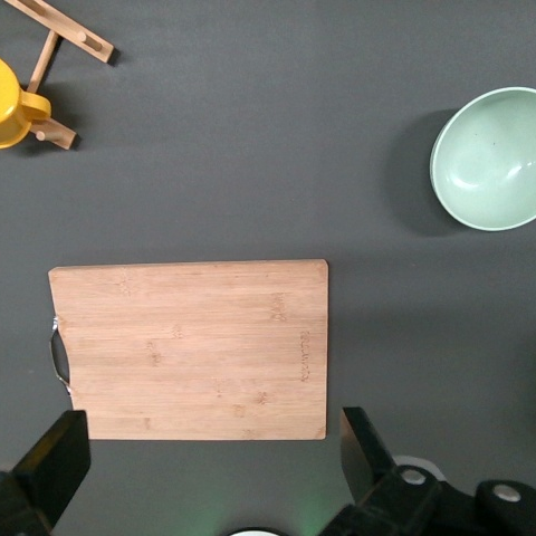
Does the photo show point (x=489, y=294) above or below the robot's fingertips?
Point (x=489, y=294) appears above the robot's fingertips in the photo.
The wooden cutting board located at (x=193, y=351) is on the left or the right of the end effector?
I'd say left.
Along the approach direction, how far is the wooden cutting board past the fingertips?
It's 367 mm.
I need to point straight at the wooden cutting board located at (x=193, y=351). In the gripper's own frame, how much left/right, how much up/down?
Move 52 mm to the left and 67 mm down.
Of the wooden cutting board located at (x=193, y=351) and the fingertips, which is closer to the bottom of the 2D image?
The fingertips are nearer the bottom of the 2D image than the wooden cutting board located at (x=193, y=351).
